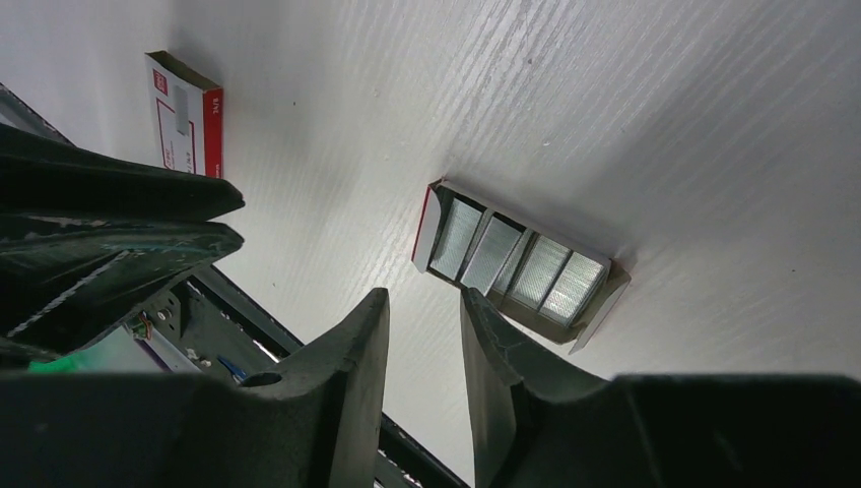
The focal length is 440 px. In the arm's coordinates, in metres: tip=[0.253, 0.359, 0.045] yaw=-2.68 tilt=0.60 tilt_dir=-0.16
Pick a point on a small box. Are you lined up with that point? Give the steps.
Small box: pixel (187, 97)
Where the gripper would land, going straight down: (461, 254)
Offset right in the picture: about -0.142 m
Offset up in the picture: about 0.045 m
Picture right, in the arm's axes = (cos(yaw), sin(yaw)) = (cos(-2.68), sin(-2.68)) = (-0.895, -0.445)
Picture up, in the arm's axes = (-sin(yaw), cos(yaw)) = (0.445, -0.895)
Move = offset right * picture right + offset up * picture up = -0.142 * (-0.895, -0.445) + 0.045 * (0.445, -0.895) = (0.147, 0.023) m
Target = tip + move = (0.253, 0.359) + (0.147, 0.023) = (0.400, 0.382) m
Distance to move = sqrt(0.147^2 + 0.023^2) = 0.149 m
Lined up (within 0.02 m)? 0.149 >= 0.02, so no
